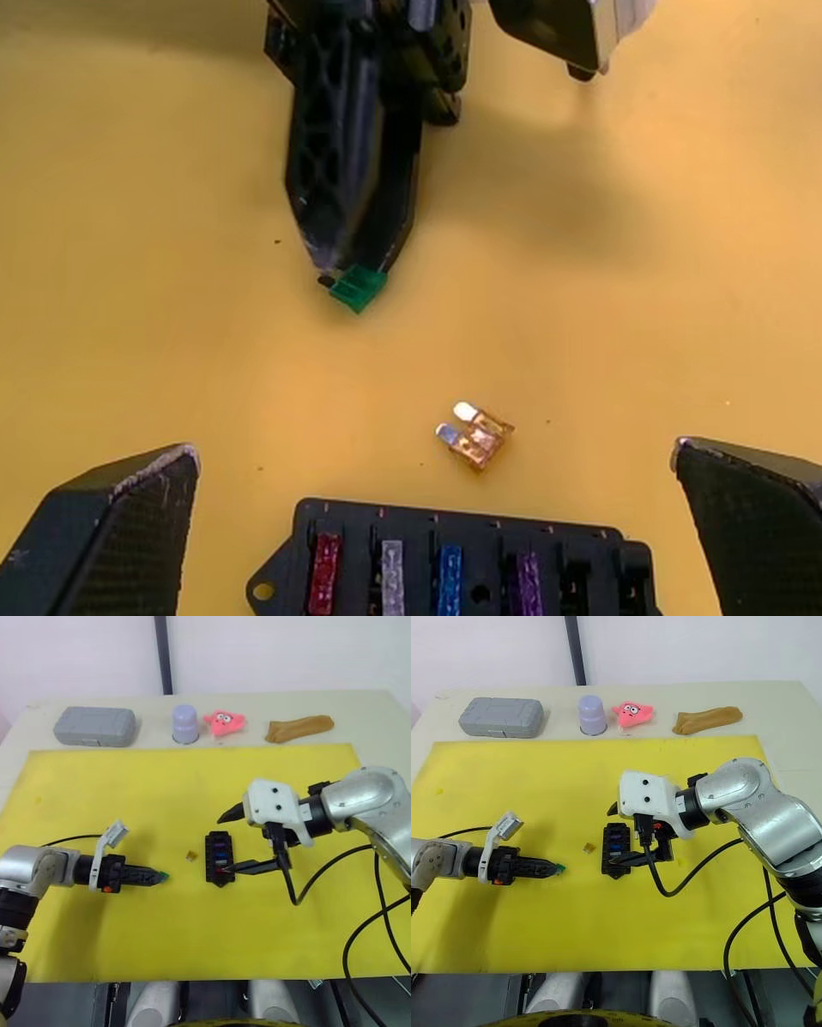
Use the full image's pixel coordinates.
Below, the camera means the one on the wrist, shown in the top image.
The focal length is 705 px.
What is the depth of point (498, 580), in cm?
17.0
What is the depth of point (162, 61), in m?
0.260
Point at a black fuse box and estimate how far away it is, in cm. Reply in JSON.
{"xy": [464, 604], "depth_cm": 16.6}
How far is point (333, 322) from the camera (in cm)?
22.3
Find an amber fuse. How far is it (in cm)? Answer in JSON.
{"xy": [478, 438], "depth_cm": 21.0}
